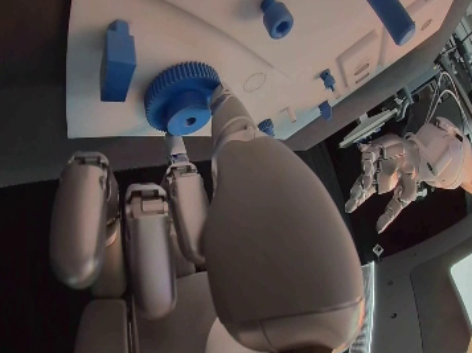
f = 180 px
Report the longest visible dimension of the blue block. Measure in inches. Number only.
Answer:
1.2
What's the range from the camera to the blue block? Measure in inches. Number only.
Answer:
2.3
